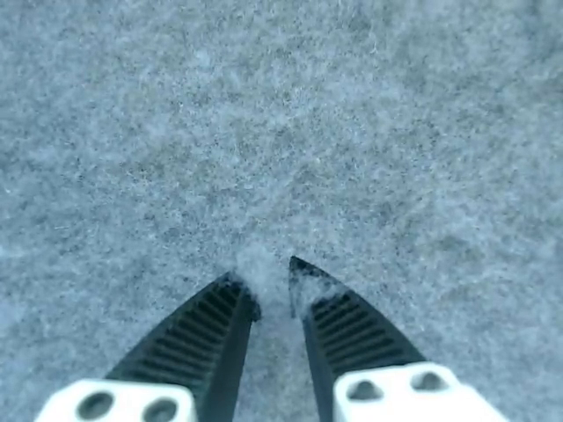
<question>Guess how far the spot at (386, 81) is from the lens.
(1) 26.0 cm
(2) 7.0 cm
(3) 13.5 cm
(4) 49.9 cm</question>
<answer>(3)</answer>
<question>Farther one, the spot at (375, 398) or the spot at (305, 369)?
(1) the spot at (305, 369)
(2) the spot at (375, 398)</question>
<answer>(1)</answer>
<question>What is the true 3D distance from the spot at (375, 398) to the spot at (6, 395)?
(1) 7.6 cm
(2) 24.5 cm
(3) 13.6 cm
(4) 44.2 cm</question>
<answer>(3)</answer>
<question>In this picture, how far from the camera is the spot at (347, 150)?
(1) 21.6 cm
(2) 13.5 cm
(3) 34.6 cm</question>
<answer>(2)</answer>
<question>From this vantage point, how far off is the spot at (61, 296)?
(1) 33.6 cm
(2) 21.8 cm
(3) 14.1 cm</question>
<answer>(3)</answer>
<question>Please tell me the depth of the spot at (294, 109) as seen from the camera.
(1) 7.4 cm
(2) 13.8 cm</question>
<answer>(2)</answer>
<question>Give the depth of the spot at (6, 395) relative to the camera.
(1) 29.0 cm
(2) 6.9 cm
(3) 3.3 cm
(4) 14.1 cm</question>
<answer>(4)</answer>
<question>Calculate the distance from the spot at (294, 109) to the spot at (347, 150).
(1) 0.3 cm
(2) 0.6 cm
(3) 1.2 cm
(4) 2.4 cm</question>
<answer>(4)</answer>
